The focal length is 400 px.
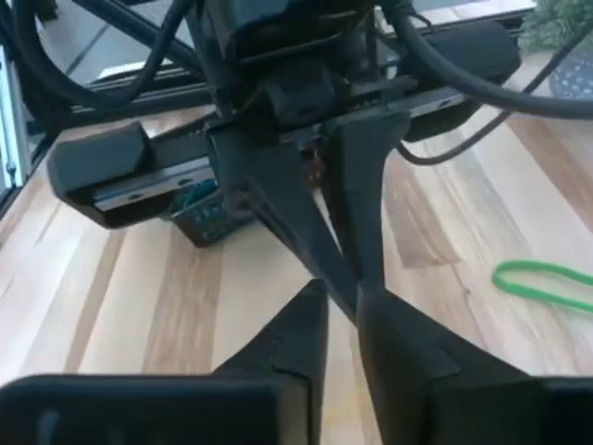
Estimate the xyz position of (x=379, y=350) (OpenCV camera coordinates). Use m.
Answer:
(0.017, 0.027, 0.083)

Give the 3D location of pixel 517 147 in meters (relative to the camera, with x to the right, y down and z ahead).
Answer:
(0.193, -0.066, 0.346)

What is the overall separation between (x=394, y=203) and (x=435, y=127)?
11.6 cm

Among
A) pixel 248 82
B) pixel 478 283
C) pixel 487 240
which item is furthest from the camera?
pixel 487 240

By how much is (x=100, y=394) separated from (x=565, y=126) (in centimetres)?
42.5

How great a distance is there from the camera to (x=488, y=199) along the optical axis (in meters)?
0.308

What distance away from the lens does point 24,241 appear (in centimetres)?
36.4

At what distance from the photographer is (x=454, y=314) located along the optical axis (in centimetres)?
24.5

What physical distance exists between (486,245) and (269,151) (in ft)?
0.649

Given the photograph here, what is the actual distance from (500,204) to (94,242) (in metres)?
0.334

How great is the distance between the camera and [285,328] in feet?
0.246

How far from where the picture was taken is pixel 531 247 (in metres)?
0.270

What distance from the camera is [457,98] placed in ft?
0.608

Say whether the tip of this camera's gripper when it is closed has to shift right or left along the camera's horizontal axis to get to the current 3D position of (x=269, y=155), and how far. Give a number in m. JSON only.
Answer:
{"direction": "left", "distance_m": 0.023}

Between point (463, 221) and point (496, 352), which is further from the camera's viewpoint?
point (463, 221)

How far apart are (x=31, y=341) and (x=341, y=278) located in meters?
0.250

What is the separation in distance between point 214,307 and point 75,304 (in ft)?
0.362

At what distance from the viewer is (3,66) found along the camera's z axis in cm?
43.0

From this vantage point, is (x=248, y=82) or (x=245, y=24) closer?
(x=245, y=24)

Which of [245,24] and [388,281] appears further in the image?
[388,281]

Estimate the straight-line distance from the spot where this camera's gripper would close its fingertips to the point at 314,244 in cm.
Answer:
4.4

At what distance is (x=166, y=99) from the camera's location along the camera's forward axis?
493 mm

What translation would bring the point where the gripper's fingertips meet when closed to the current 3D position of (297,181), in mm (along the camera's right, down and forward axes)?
(-13, -35, 41)

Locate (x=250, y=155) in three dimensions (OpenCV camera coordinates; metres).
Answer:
(-0.017, -0.024, 0.147)

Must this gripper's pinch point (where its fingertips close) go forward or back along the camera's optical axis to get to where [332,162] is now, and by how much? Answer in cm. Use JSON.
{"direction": "forward", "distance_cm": 5.3}

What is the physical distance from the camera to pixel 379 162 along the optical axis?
0.156 metres

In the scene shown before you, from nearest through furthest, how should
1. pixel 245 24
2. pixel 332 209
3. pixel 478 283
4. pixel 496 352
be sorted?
pixel 245 24 → pixel 332 209 → pixel 496 352 → pixel 478 283
